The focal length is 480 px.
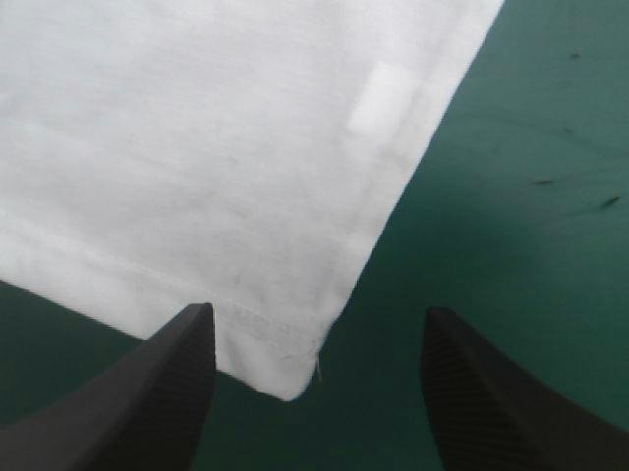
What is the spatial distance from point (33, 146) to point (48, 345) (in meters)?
0.07

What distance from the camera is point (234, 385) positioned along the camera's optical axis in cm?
16.0

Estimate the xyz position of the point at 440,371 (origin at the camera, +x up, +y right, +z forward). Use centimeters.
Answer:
(-3.4, 2.8, 10.6)

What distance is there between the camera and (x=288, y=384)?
156 millimetres

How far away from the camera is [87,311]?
163mm

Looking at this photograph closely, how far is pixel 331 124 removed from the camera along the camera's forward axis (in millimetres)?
135

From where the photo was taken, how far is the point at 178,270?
0.15 m

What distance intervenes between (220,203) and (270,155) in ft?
0.07

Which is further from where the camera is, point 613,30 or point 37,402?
point 37,402

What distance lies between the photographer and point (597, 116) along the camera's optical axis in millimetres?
128

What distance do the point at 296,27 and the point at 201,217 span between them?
62 millimetres

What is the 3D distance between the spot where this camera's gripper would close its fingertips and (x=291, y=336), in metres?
0.03

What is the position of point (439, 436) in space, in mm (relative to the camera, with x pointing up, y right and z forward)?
(-49, 28, 108)

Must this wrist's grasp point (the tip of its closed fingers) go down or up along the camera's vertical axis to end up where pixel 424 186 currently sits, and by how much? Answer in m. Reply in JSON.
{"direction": "up", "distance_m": 0.039}

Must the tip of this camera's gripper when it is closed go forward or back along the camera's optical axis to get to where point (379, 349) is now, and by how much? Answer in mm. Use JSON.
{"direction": "forward", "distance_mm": 29}

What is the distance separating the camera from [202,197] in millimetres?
146

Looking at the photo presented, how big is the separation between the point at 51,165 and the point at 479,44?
0.426 feet

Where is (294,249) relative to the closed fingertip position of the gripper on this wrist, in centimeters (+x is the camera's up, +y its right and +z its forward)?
(2.1, -0.7, 2.5)

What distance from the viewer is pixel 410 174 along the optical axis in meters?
0.14

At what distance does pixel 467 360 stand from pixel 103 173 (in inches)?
4.61

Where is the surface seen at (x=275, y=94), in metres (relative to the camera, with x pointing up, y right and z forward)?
(0.033, -0.010, 0.134)

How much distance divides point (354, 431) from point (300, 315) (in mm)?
42

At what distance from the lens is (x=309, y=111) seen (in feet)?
0.44
